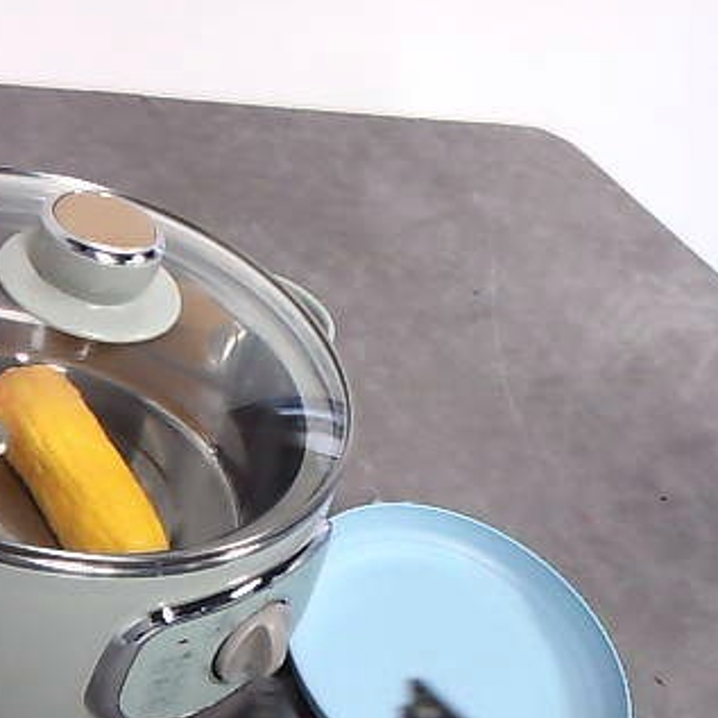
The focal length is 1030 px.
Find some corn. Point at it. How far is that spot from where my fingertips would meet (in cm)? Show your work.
Where the fingertips would meet: pixel (344, 713), depth ~ 13.3 cm
Corn: pixel (75, 460), depth ~ 44.3 cm
Ahead = object depth - fingertip depth = 44.3 - 13.3 = 31.0 cm
Right of the fingertips ~ -11.6 cm
Down from the fingertips ~ -4.6 cm
Total distance = sqrt(ahead**2 + right**2 + down**2) = sqrt(31.0**2 + (-11.6)**2 + (-4.6)**2) = 33.4 cm
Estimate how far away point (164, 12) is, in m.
0.88
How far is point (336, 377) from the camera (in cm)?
48.1
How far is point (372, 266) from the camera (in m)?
0.84
